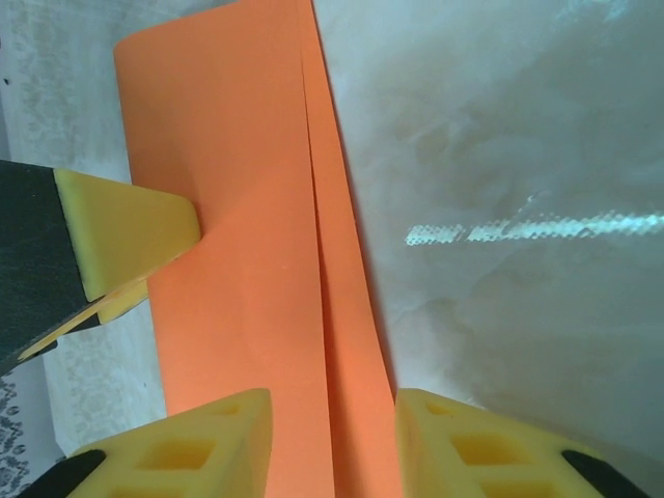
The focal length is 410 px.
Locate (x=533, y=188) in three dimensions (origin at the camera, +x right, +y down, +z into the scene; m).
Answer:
(0.040, -0.013, 0.081)

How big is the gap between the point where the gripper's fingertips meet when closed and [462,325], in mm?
35

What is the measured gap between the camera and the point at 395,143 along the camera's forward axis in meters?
0.104

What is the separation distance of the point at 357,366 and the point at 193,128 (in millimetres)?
95

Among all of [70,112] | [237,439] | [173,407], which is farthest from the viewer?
[70,112]

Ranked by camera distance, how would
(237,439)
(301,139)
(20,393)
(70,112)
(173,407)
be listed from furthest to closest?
(20,393), (70,112), (173,407), (301,139), (237,439)

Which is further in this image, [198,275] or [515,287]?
[198,275]

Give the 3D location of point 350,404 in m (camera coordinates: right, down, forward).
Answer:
(0.005, 0.046, 0.124)

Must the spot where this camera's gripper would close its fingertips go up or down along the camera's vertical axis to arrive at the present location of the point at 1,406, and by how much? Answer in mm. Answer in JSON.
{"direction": "down", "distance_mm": 182}

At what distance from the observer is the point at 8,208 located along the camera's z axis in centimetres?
8.5

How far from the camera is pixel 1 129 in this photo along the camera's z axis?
571 millimetres

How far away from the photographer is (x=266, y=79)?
0.418ft

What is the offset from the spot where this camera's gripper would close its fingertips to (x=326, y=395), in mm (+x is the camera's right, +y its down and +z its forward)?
(-3, 10, 35)

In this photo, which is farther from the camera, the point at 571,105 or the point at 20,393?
the point at 20,393

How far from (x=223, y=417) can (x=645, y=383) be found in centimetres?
7.6

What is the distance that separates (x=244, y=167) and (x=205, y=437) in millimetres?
87

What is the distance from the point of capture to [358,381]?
0.121 meters

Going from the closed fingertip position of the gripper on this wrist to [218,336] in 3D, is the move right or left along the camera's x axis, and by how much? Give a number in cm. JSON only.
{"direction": "left", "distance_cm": 4.0}

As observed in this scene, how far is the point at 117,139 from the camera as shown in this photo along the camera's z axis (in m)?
0.246

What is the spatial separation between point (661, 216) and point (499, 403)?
1.97 inches

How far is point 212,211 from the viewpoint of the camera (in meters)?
0.136

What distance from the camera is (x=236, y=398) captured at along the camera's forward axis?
83 mm

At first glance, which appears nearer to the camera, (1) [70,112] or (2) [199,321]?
(2) [199,321]

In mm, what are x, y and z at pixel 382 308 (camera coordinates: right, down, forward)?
(14, 15, 114)

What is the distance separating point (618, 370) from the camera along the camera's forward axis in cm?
7.5

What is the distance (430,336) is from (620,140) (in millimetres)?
58

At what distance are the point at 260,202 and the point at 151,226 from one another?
34mm
